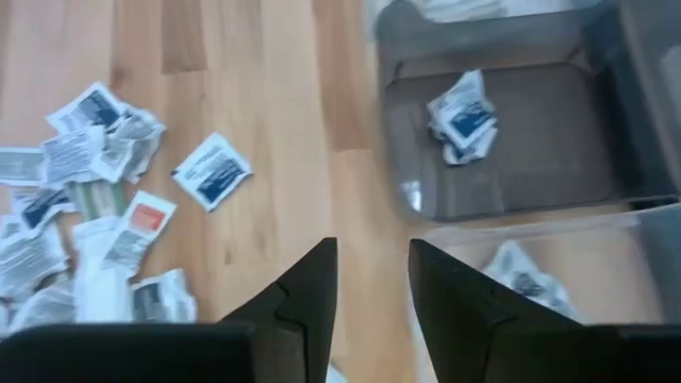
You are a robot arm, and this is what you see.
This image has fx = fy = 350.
Measured along the approach axis, the fingertips are short of the blue-printed packet at (214, 169) by 16.0 cm.
The range from the camera to the long white packet at (150, 211) is 25.8 cm.
For alignment with the blue-printed packet at (214, 169), the direction of travel is left.
Measured against the claw, the long white packet at (150, 211) lies left.
